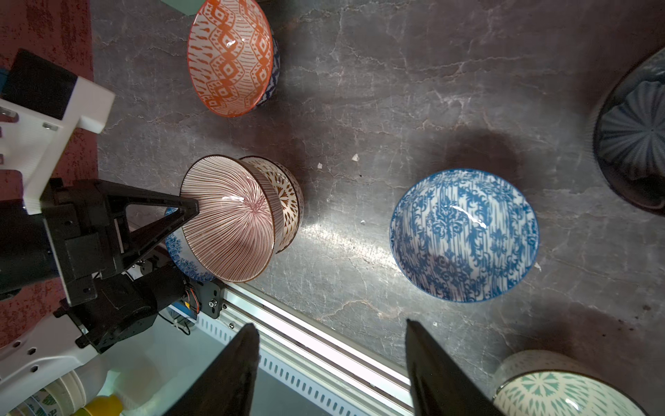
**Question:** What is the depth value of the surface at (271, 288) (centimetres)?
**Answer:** I'd say 37.0 centimetres.

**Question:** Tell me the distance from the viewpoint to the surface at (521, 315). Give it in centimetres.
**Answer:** Roughly 25.6 centimetres.

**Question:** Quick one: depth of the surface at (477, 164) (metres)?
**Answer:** It's roughly 0.242 metres from the lens.

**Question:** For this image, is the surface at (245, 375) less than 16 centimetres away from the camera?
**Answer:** yes

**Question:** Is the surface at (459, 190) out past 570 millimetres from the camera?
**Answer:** no

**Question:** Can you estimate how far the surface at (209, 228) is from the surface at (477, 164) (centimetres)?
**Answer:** Looks like 29.3 centimetres.

